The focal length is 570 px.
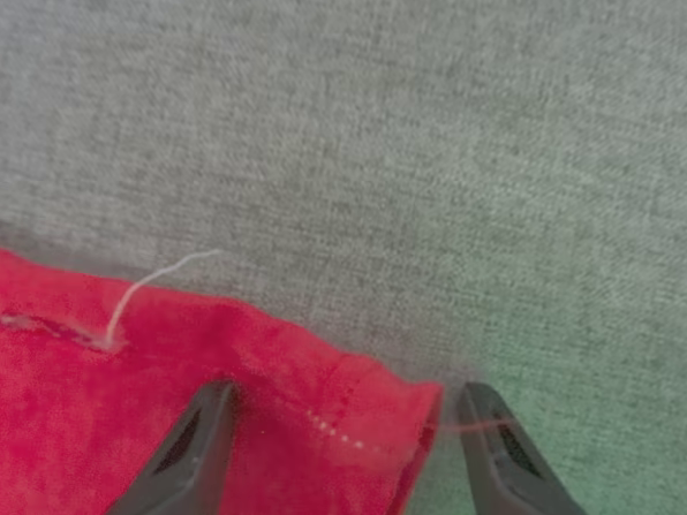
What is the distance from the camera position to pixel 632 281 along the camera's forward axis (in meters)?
0.10

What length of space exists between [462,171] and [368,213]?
0.74 inches

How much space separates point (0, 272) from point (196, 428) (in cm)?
4.4

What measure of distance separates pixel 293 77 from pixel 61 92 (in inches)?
1.65

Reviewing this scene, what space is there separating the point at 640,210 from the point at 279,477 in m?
0.08

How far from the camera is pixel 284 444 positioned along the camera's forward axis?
0.310ft

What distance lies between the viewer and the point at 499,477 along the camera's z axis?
7.9cm

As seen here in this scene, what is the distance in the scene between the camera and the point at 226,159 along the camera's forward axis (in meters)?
0.10

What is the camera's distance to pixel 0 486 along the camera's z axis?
0.10m

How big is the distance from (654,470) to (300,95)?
93 mm

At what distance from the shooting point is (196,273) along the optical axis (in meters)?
0.10

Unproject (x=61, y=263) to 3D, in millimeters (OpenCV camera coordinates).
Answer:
(-50, 1, 99)

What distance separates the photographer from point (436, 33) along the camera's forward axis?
10.7 cm

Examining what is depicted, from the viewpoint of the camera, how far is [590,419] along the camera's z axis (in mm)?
99

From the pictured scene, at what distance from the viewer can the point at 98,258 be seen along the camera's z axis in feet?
0.33

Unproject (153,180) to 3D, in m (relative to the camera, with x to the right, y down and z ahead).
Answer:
(-0.034, -0.014, 0.102)

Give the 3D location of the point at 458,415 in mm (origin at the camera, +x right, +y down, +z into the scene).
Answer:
(20, 28, 97)
